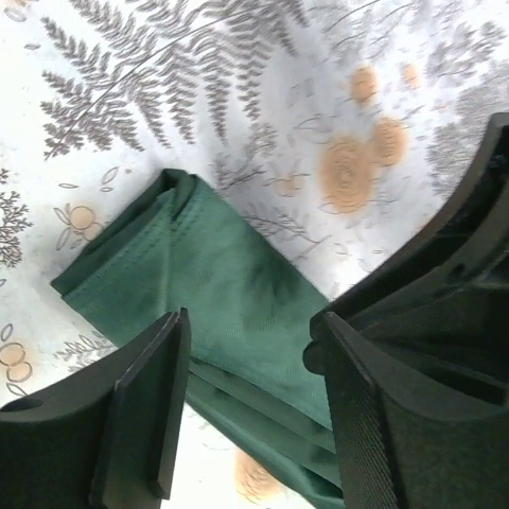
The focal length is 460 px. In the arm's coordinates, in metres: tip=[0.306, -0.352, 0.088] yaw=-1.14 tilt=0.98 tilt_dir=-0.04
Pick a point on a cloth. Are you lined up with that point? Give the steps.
Cloth: pixel (179, 255)
Where the gripper would land, going straight down: (175, 297)
Gap right in the picture: about 0.000 m
Gap up in the picture: about 0.017 m
Picture right, in the arm's axes = (cos(yaw), sin(yaw)) = (cos(-1.14), sin(-1.14)) = (0.418, -0.909)
Picture up, in the arm's axes = (-sin(yaw), cos(yaw)) = (0.909, 0.418)
Move = gap right * picture right + gap up * picture up = 0.000 * (0.418, -0.909) + 0.017 * (0.909, 0.418) = (0.015, 0.007) m
New position = tip + move = (0.306, -0.352) + (0.015, 0.007) = (0.321, -0.345) m
Distance to move = sqrt(0.015^2 + 0.007^2) = 0.017 m
Lined up (within 0.02 m)? 0.017 < 0.02, so yes
